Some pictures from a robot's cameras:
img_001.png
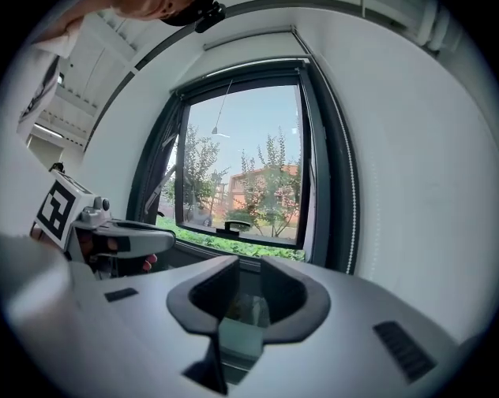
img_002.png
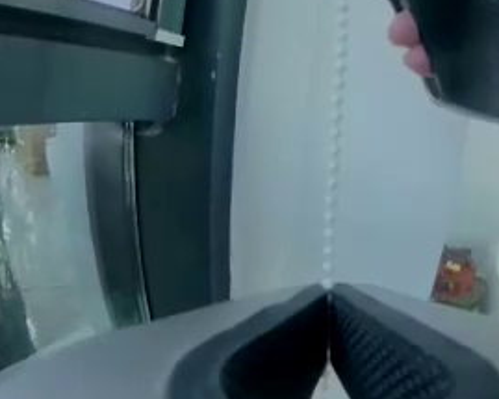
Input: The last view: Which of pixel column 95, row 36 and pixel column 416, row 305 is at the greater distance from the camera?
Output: pixel column 95, row 36
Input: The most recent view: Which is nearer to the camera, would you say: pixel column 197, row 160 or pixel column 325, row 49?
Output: pixel column 325, row 49
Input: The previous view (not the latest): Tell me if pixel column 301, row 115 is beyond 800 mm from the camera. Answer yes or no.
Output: No
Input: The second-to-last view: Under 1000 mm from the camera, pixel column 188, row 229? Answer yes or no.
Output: Yes
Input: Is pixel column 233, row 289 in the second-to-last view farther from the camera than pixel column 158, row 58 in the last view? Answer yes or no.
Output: No
